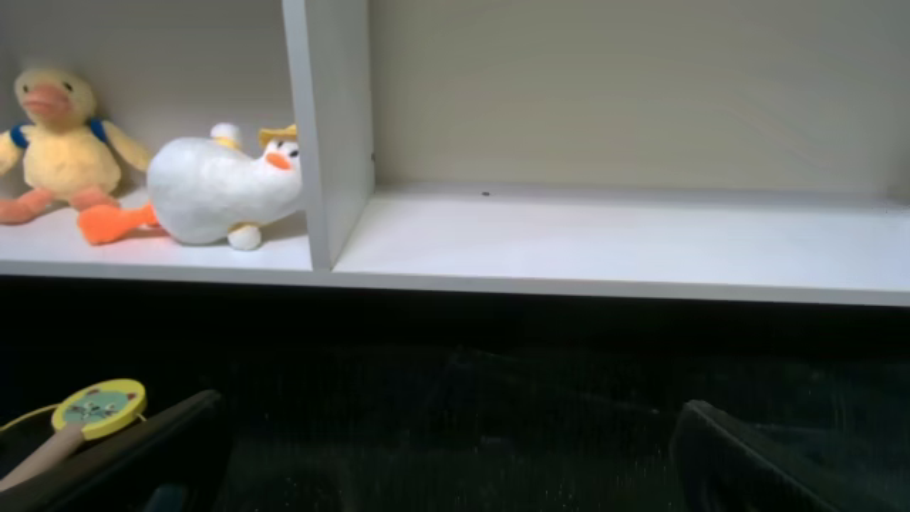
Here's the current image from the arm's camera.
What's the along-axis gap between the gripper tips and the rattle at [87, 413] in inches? 5.1
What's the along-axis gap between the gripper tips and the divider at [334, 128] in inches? 9.5
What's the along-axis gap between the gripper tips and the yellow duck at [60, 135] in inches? 11.7
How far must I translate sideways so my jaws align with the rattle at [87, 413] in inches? left by 9.0
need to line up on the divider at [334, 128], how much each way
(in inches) left by 3.3 and up by 0.2
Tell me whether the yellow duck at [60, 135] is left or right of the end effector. left
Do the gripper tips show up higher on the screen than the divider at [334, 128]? no
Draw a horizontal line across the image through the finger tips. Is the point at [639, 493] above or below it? below
